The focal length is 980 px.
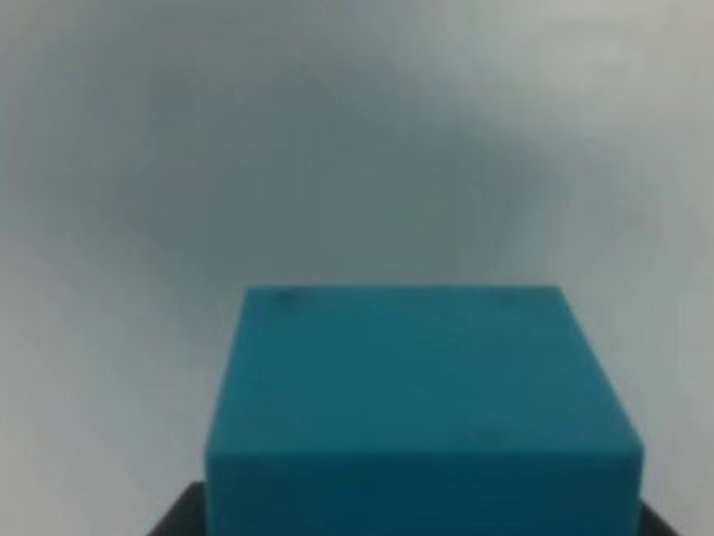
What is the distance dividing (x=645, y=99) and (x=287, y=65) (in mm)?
74

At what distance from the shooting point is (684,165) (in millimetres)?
205

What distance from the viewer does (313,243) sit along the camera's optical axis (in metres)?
0.220

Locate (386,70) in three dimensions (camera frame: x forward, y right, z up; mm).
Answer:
(204, 6, 41)

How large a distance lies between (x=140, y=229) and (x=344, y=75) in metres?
0.058

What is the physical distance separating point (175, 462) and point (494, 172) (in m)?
0.106

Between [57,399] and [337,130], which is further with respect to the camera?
[57,399]

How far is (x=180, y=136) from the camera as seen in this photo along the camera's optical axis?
21.3 centimetres

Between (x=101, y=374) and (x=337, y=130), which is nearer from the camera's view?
(x=337, y=130)

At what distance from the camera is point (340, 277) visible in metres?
0.222

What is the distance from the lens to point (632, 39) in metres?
0.197

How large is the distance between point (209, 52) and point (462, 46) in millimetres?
52

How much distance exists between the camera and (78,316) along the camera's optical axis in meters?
0.231

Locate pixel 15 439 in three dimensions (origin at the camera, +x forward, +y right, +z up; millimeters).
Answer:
(245, -84, -42)

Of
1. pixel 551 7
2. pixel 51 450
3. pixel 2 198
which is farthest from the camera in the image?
pixel 51 450

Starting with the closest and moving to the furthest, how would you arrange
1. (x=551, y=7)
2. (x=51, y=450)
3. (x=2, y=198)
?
(x=551, y=7) < (x=2, y=198) < (x=51, y=450)

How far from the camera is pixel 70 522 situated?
0.253m

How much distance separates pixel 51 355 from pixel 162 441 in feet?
0.110

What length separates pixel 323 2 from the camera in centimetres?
20.0

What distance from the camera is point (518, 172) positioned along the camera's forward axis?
20.9 cm

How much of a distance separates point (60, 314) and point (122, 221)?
0.029 metres

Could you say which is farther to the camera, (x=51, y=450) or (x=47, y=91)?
(x=51, y=450)

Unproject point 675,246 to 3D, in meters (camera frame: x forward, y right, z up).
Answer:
(0.212, 0.069, 0.005)
